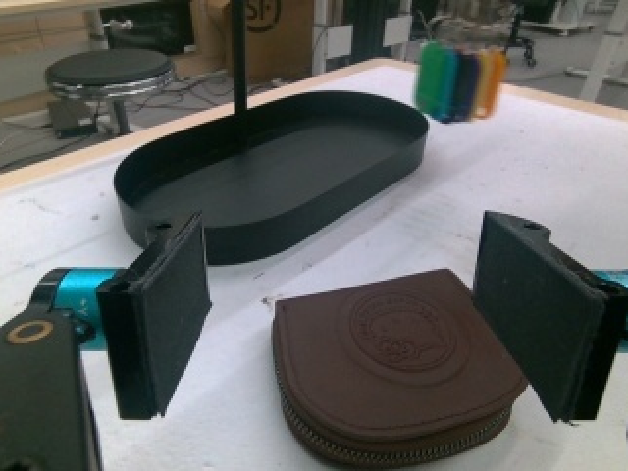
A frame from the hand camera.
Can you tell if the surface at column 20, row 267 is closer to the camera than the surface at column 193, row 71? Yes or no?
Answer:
Yes
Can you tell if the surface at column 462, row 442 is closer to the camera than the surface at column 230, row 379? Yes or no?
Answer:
Yes
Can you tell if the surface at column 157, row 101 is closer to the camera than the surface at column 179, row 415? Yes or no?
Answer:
No
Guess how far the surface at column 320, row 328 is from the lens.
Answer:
19.5 centimetres
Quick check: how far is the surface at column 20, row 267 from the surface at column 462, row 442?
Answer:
26.8 centimetres
